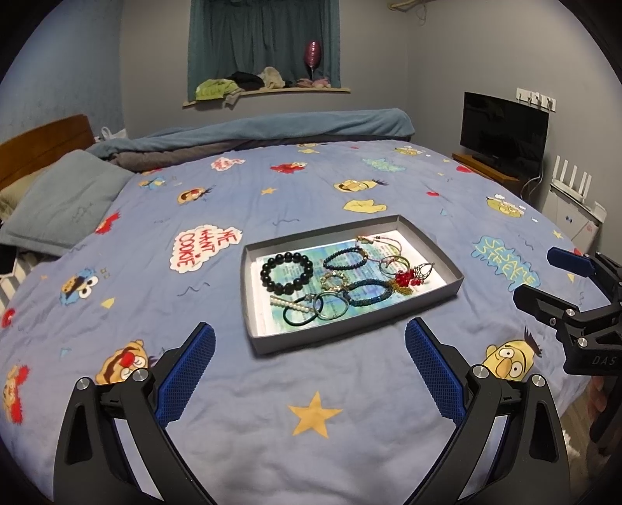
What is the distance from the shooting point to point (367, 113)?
115.7 cm

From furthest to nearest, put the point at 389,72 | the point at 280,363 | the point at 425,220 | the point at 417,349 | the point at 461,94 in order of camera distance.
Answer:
1. the point at 389,72
2. the point at 461,94
3. the point at 425,220
4. the point at 280,363
5. the point at 417,349

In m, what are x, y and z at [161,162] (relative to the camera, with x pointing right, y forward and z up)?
(-0.737, 0.948, 0.463)

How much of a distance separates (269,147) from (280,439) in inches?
46.60

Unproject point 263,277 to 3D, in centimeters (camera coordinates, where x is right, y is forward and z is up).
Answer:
(-7.1, 35.6, -3.2)

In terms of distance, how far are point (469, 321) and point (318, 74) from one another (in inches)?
113.80

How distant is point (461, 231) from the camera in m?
0.440

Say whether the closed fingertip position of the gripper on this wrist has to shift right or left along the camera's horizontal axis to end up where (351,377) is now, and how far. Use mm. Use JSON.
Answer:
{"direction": "right", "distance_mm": 44}

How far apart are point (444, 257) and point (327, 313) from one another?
20.0 centimetres

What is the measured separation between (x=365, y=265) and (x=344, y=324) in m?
0.141

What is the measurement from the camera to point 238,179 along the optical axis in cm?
74.1

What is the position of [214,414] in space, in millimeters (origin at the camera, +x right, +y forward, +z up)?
(-100, 194, -164)

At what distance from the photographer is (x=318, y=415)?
20.2 centimetres

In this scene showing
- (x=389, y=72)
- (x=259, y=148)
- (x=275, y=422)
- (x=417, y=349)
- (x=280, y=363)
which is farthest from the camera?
(x=389, y=72)

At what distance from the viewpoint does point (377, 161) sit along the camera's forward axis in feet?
2.763

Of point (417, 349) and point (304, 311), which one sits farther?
point (304, 311)

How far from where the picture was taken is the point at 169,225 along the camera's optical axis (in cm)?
51.5

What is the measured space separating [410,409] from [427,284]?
0.192 meters

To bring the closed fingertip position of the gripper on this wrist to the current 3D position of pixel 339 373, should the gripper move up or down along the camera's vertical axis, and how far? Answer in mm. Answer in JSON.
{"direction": "down", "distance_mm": 92}

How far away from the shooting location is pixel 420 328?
3.58 inches

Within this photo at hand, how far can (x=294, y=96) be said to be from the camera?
76.33 inches

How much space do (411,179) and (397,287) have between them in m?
0.502

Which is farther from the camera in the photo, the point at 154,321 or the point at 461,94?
the point at 461,94

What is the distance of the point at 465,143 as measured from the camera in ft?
4.512

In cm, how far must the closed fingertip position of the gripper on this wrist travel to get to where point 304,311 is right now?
18.3

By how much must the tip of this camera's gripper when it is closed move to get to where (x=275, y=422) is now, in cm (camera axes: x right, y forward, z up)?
(-3.5, 6.4, -13.0)

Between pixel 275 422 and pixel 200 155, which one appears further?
pixel 200 155
